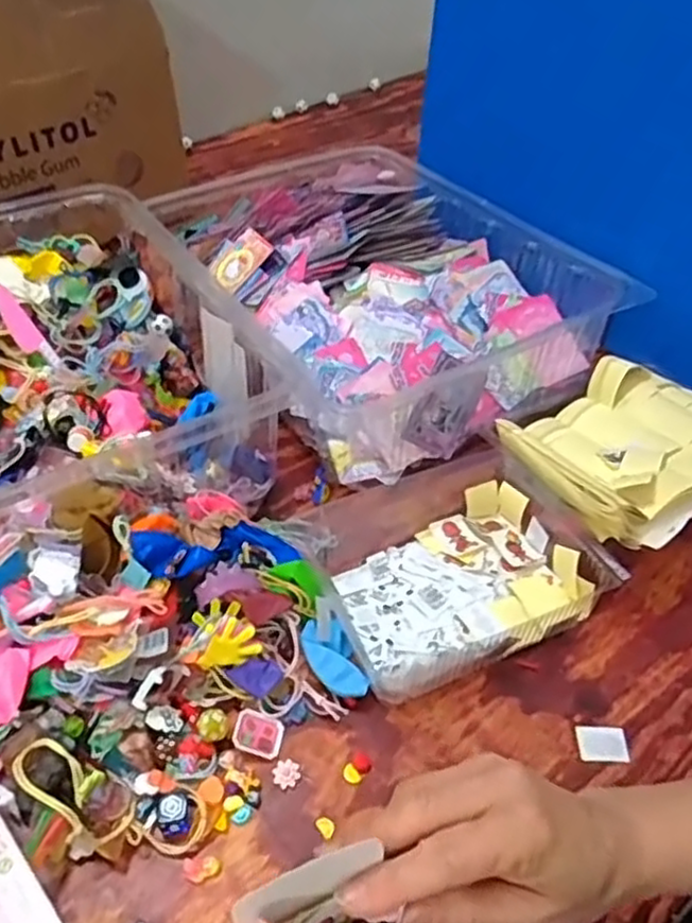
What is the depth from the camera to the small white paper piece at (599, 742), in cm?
50.5
